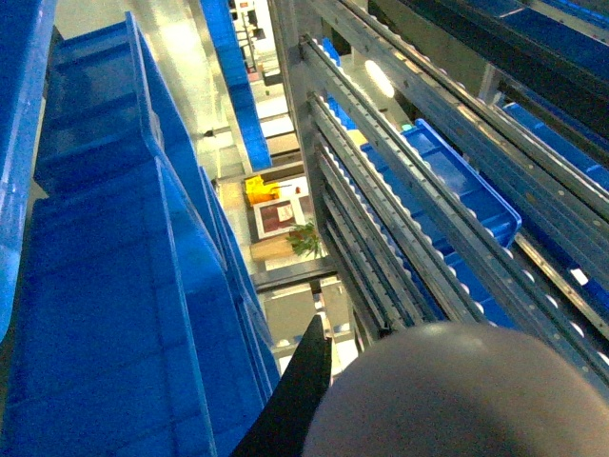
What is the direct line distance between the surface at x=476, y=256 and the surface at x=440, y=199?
They're about 8.2 cm apart.
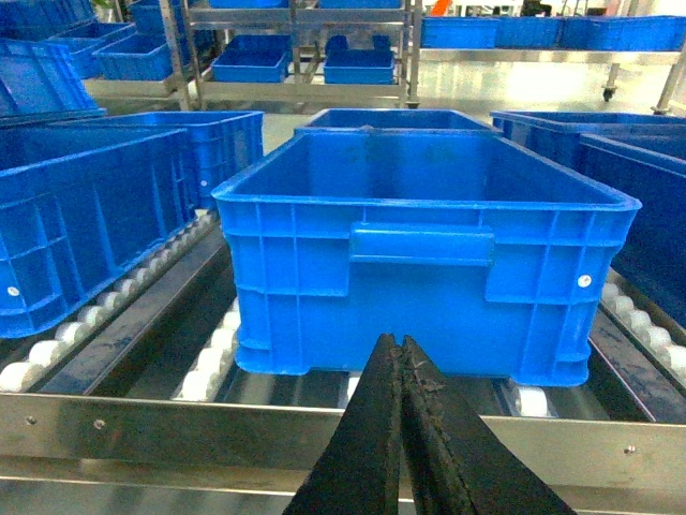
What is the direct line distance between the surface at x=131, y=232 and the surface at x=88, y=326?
They're about 16.0 cm apart.
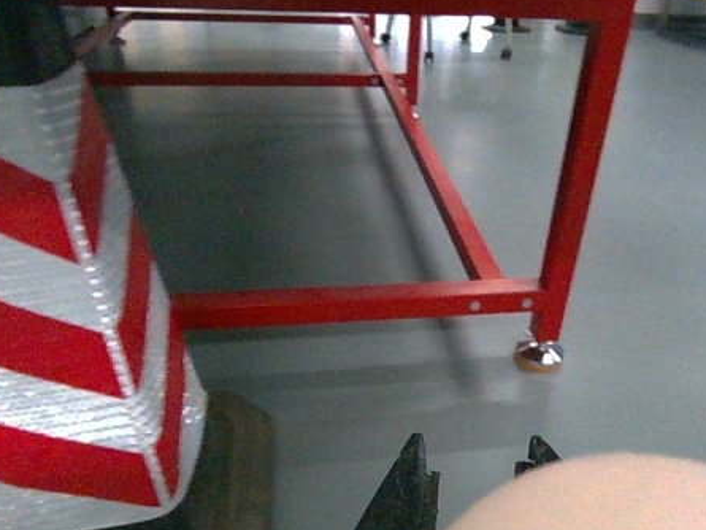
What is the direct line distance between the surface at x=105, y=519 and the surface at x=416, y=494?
They're about 61.5 cm apart.
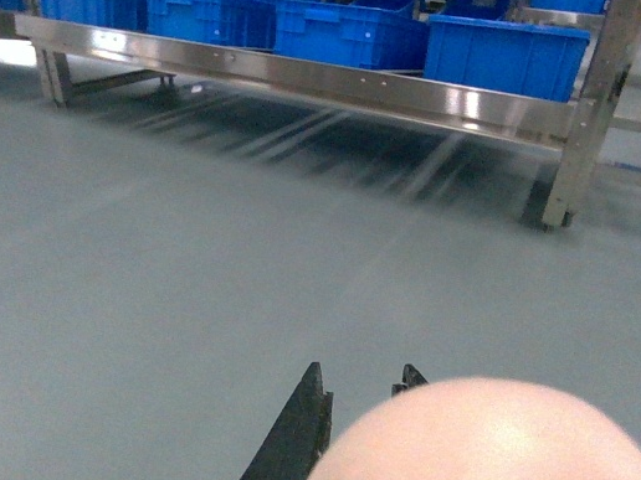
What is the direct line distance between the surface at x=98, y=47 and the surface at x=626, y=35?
They're about 153.8 cm apart.
